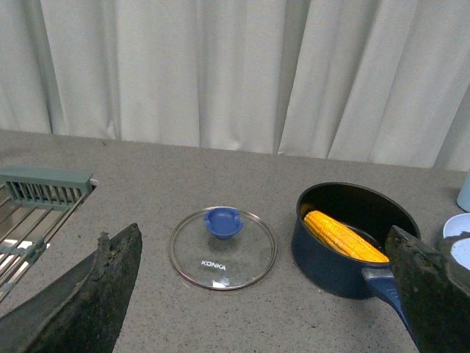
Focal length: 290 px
Measured left/right from the fingertips, the corn sits 126 millimetres right.
To be level with the corn, the gripper must still advance 252 millimetres.
